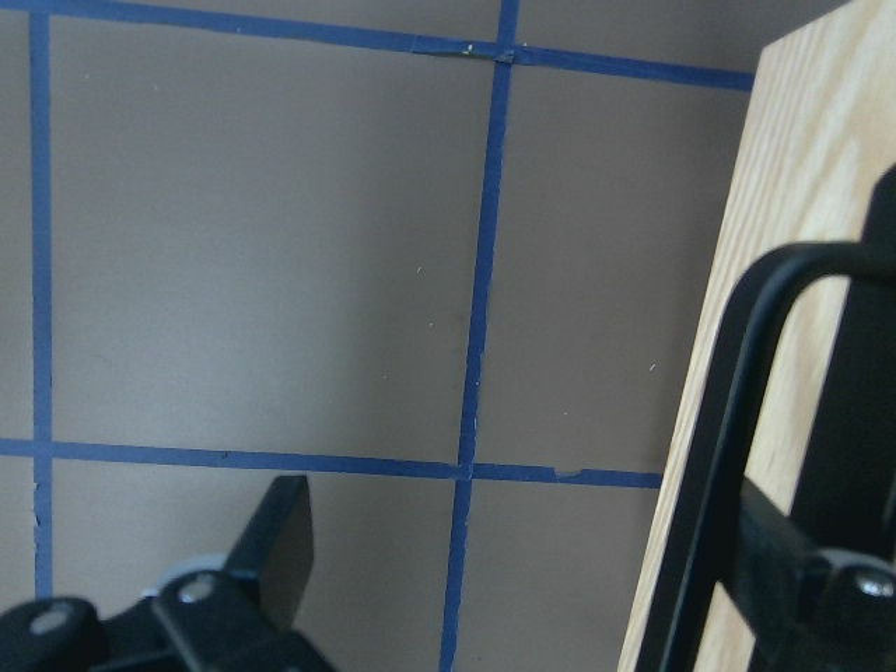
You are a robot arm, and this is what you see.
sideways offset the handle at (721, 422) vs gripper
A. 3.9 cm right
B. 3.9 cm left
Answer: A. 3.9 cm right
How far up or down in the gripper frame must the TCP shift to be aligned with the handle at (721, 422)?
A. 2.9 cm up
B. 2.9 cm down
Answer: A. 2.9 cm up
